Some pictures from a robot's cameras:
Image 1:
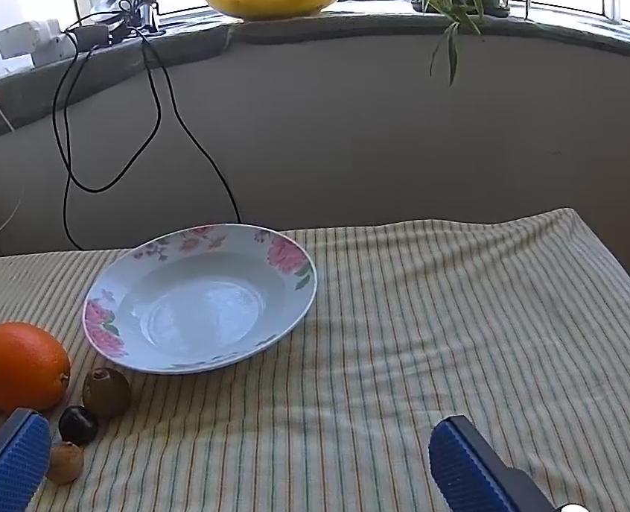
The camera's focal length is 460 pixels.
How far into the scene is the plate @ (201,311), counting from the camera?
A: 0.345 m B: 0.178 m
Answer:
A: 0.345 m
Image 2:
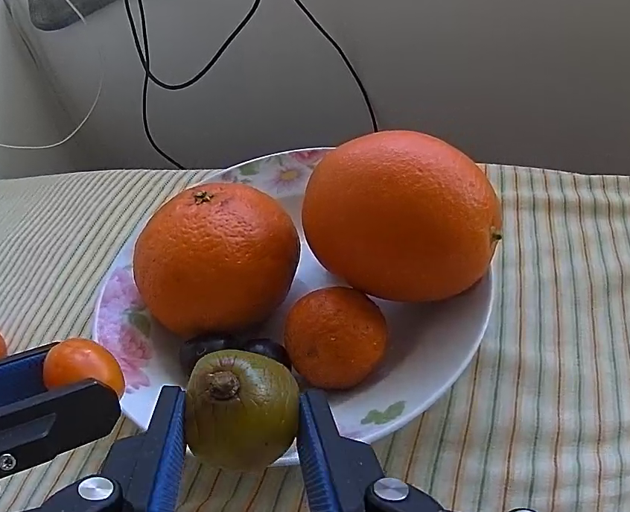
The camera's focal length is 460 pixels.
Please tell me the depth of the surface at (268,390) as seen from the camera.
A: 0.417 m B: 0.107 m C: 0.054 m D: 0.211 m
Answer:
B: 0.107 m
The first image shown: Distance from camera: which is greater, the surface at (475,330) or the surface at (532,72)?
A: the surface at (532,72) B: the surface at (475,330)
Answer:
A: the surface at (532,72)
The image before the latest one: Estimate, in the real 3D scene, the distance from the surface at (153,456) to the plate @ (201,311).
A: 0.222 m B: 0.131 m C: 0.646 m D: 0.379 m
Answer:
B: 0.131 m
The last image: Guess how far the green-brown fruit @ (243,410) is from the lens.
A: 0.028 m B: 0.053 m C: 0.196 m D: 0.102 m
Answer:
D: 0.102 m
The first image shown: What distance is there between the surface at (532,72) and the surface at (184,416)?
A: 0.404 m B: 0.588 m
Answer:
B: 0.588 m
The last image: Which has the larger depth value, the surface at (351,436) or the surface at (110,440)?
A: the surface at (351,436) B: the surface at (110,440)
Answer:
B: the surface at (110,440)
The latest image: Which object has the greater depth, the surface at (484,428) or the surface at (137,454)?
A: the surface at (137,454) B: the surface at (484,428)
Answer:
B: the surface at (484,428)
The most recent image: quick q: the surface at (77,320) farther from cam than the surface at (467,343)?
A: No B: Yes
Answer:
B: Yes
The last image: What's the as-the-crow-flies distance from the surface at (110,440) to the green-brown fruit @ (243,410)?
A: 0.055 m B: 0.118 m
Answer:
B: 0.118 m
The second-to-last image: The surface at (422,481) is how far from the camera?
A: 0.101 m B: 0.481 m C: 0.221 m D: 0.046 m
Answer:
C: 0.221 m
